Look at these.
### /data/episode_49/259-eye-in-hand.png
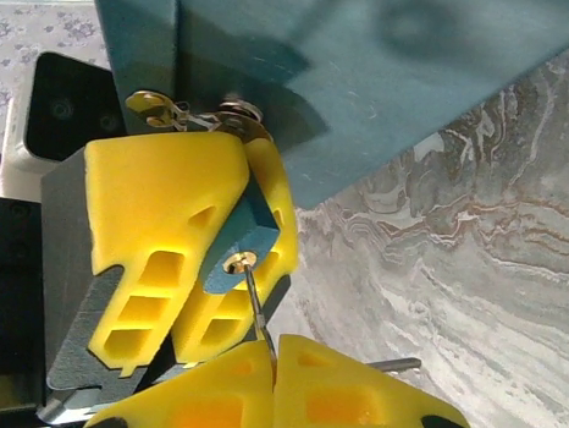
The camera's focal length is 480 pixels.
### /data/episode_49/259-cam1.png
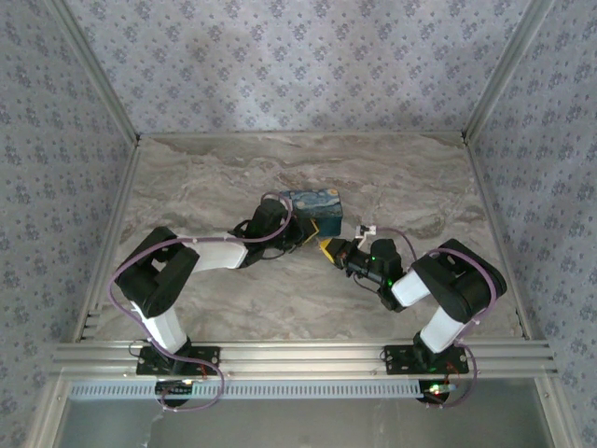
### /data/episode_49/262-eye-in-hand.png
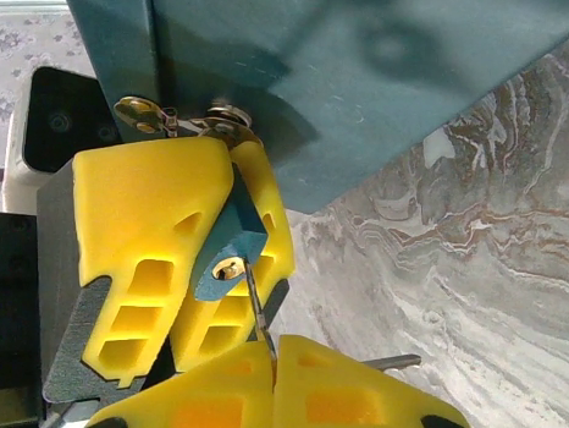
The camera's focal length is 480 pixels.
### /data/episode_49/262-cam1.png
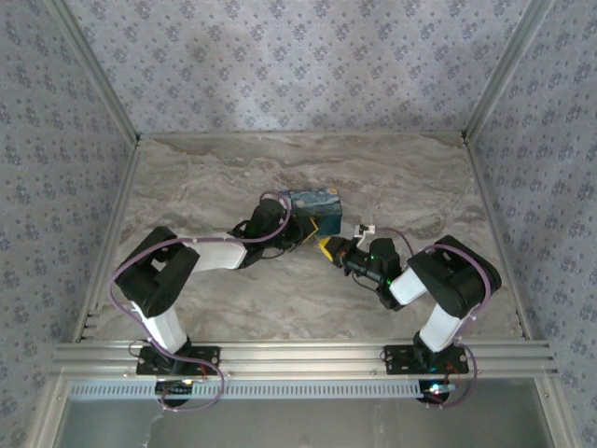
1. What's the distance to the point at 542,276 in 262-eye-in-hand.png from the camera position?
13.7 cm
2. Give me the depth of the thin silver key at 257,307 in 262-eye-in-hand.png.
10.8 cm
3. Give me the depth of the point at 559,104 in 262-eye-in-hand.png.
12.3 cm
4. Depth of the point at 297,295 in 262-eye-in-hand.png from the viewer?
44.0 cm
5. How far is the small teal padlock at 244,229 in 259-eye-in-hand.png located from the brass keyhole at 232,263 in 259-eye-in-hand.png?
1.2 cm
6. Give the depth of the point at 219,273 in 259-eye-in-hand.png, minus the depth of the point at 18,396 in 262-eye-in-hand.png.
-2.0 cm
